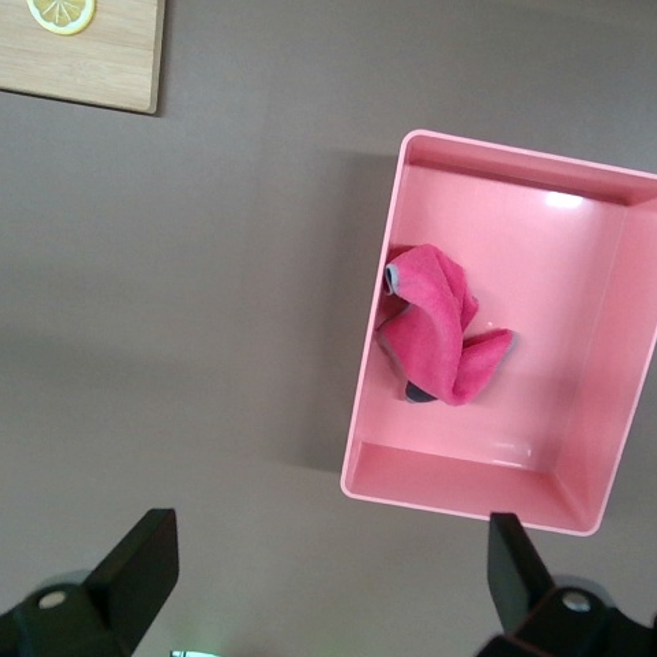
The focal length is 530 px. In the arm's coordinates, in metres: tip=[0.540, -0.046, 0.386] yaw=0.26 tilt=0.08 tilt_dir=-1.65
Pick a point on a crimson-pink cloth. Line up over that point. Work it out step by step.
Crimson-pink cloth: at (453, 368)
Where the gripper would land: (366, 334)
Gap right in the image: about 0.081 m
Gap up in the image: about -0.042 m
Image right, in the arm's axes = (cos(yaw), sin(yaw)) = (cos(0.26), sin(0.26)) = (0.966, 0.257)
Image up, in the arm's axes = (-sin(yaw), cos(yaw)) = (-0.257, 0.966)
Move = gap right * image right + gap up * image up = 0.081 * (0.966, 0.257) + (-0.042) * (-0.257, 0.966) = (0.089, -0.020) m
Target = tip + move = (0.540, -0.046) + (0.089, -0.020) = (0.629, -0.066) m
Length of the move = sqrt(0.089^2 + (-0.020)^2) = 0.091 m
Lined up to begin with (within 0.02 m)? 0.091 >= 0.02, so no
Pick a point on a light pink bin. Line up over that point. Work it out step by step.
Light pink bin: at (568, 245)
Where the gripper would land: (366, 334)
Gap right in the image: about 0.198 m
Gap up in the image: about 0.071 m
Image right, in the arm's axes = (cos(yaw), sin(yaw)) = (cos(0.26), sin(0.26)) = (0.966, 0.257)
Image up, in the arm's axes = (-sin(yaw), cos(yaw)) = (-0.257, 0.966)
Move = gap right * image right + gap up * image up = 0.198 * (0.966, 0.257) + 0.071 * (-0.257, 0.966) = (0.173, 0.119) m
Target = tip + move = (0.540, -0.046) + (0.173, 0.119) = (0.713, 0.073) m
Length of the move = sqrt(0.173^2 + 0.119^2) = 0.210 m
Lined up to begin with (within 0.02 m)? 0.210 >= 0.02, so no
